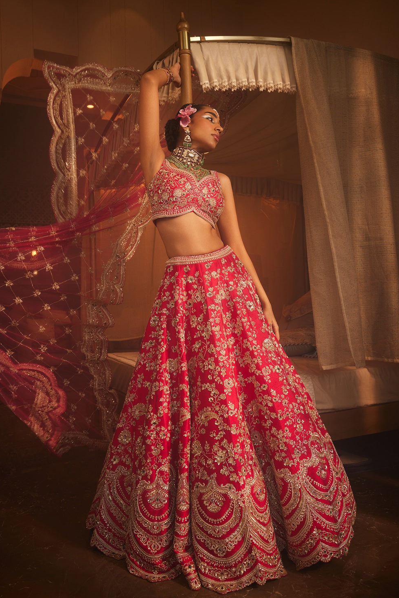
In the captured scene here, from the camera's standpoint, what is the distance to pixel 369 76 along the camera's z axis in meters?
2.51

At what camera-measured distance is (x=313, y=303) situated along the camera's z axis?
2426 mm

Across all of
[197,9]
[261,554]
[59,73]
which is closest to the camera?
[261,554]

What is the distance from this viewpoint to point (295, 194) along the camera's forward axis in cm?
420

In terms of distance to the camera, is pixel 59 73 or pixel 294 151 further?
pixel 294 151

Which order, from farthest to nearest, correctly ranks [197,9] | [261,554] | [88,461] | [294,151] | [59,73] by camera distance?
[197,9] → [294,151] → [88,461] → [59,73] → [261,554]

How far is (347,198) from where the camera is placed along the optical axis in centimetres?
254

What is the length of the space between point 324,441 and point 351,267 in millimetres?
917

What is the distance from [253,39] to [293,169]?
1.60 m

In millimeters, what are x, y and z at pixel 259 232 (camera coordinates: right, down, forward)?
(500, -554, 4153)

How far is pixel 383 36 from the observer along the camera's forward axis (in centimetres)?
331

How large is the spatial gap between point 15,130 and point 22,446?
3.30 metres

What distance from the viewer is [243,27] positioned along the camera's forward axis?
4406 millimetres

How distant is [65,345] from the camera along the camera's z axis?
91.4 inches

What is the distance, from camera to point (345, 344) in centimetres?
245

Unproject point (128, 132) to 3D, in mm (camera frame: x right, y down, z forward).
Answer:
(-338, -791, 2374)

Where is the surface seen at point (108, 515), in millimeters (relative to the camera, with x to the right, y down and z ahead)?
(-329, 779, 1800)

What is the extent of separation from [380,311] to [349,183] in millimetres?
665

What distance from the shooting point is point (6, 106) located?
4933mm

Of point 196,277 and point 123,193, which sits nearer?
point 196,277

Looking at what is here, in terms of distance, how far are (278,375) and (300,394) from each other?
16 centimetres

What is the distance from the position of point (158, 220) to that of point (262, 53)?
1.04 metres

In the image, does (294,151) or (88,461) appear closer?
(88,461)
